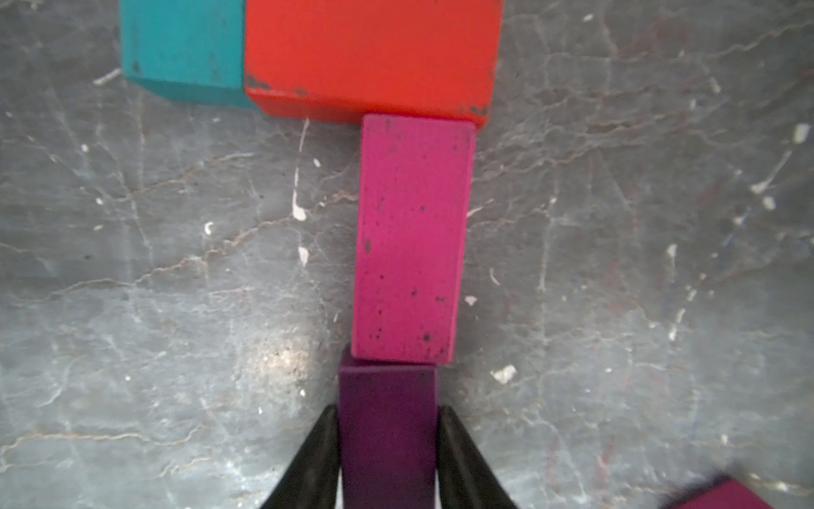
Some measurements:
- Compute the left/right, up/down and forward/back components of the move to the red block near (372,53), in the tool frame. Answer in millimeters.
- Left by 5 mm / up by 97 mm / forward by 16 mm.
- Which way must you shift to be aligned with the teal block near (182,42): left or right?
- Left.
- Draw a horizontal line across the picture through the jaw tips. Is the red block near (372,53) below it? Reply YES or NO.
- NO.
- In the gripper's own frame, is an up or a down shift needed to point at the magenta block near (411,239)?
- Up.
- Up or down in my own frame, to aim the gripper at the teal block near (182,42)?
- Up.
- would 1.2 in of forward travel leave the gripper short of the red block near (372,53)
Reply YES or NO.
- NO.
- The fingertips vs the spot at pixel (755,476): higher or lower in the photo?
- Higher.
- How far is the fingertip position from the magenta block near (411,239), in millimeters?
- Around 59 mm.
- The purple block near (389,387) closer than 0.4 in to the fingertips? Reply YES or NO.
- NO.
